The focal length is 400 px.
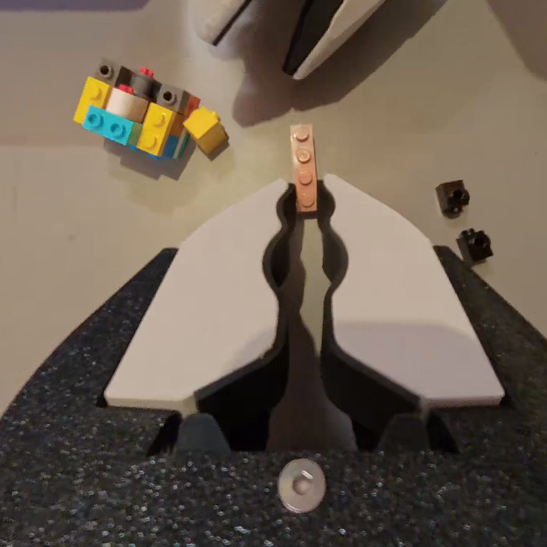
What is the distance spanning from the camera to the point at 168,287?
0.287 feet

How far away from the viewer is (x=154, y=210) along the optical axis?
153 mm

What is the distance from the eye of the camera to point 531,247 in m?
0.142

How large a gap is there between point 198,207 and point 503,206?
0.115 metres

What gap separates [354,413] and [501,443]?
0.082 feet

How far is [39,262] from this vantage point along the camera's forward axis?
0.512ft

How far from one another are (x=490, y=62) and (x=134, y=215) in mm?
154

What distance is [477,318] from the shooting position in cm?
7.6

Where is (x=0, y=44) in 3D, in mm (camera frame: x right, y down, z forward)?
(-110, -95, 160)

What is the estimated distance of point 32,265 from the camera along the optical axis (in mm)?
156

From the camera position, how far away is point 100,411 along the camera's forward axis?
0.226ft

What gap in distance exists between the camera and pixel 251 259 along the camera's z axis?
93 millimetres

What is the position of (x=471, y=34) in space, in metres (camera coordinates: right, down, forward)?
(0.082, -0.099, 0.145)
